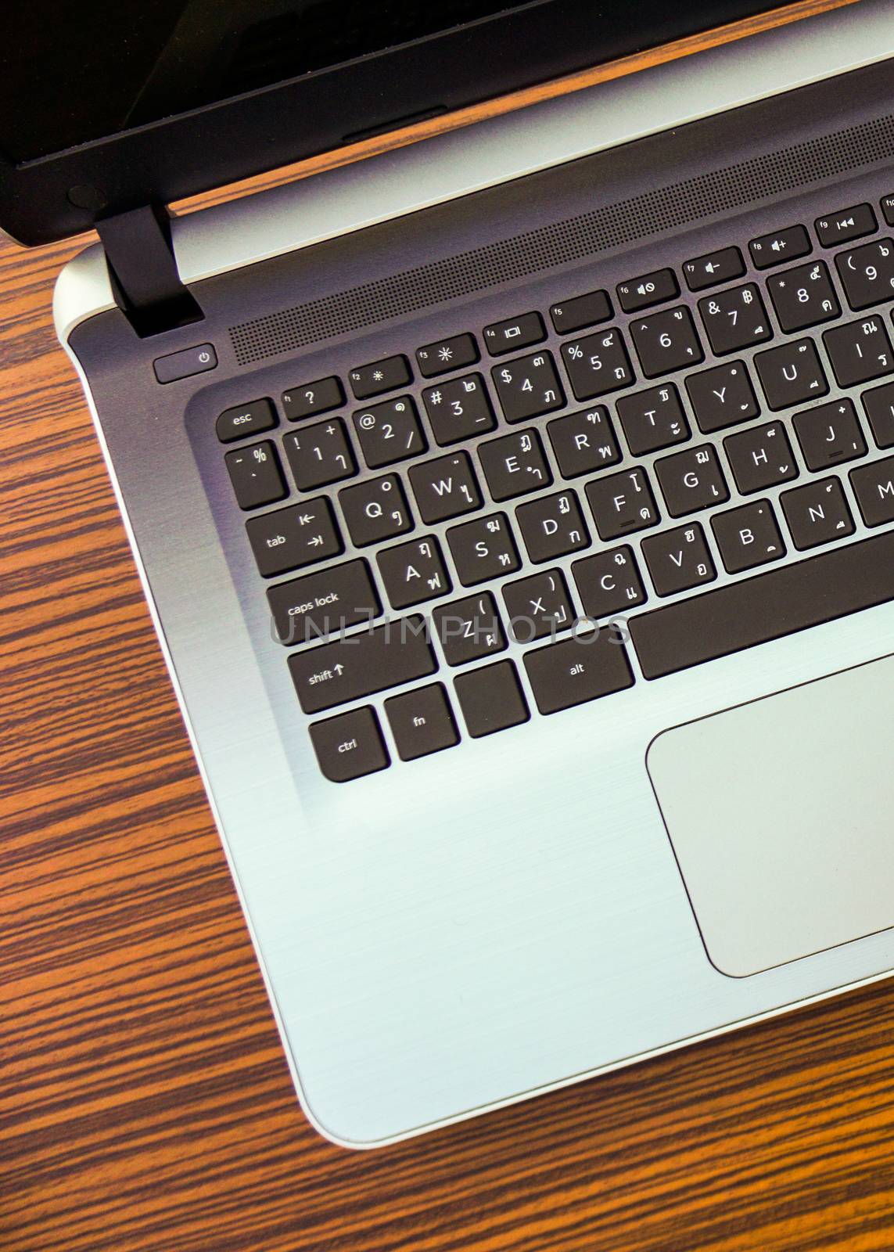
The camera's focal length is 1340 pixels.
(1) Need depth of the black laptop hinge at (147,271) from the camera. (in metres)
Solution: approximately 0.344 m
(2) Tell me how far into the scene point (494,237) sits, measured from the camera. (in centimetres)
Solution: approximately 35.0 cm
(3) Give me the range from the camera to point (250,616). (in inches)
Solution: approximately 13.5 in
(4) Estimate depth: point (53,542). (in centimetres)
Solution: approximately 38.4 cm
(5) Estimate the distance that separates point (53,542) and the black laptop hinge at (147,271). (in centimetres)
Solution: approximately 8.6 cm
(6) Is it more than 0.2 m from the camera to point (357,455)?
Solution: yep
